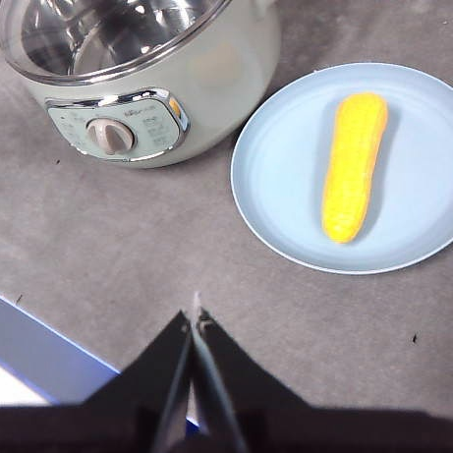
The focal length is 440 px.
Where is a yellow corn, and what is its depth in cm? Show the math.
Pixel: (364, 112)
Edge pixels: (330, 163), (372, 170)
Size in pixels = √((372 − 330)² + (170 − 163)²) = 43 px
Actual size ≈ 3.2 cm
Depth = focal length × actual size ÷ size in pixels = 440 × 3.2 ÷ 43 = 32.7 cm
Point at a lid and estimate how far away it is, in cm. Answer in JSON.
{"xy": [58, 41], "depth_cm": 43.1}
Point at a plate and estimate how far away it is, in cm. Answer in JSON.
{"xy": [435, 161], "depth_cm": 36.1}
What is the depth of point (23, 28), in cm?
40.5
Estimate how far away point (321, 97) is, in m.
0.411
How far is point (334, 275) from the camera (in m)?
0.351
